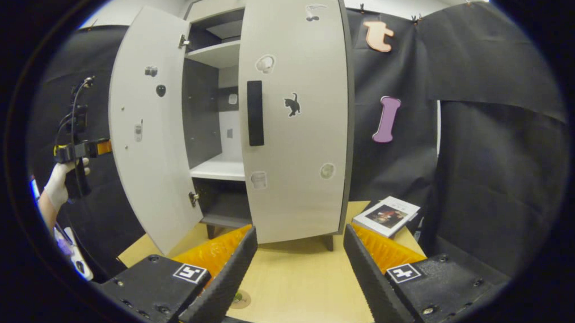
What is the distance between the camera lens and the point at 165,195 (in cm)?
42.2

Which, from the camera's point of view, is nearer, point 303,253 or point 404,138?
point 303,253

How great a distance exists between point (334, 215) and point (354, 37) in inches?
40.95

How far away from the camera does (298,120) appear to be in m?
0.416

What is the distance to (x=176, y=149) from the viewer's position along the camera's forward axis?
0.472m

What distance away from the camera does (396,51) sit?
0.730 meters

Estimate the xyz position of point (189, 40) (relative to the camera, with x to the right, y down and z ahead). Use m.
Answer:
(-0.336, -0.451, 0.405)

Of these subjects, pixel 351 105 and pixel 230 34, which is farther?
pixel 230 34

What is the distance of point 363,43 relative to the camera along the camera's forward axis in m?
0.751

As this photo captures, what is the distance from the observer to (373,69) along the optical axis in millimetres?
800

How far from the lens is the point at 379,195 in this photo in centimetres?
103.7

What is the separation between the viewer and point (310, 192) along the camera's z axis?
1.571ft

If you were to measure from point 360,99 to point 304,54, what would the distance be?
0.622m

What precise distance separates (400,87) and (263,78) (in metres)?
0.851

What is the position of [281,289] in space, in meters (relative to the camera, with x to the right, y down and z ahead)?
(-0.025, 0.434, 0.415)

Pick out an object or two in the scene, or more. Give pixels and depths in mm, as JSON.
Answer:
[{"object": "bench", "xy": [303, 283], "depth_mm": 437}]

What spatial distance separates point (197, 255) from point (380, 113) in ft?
3.398

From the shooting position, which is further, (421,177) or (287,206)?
(421,177)
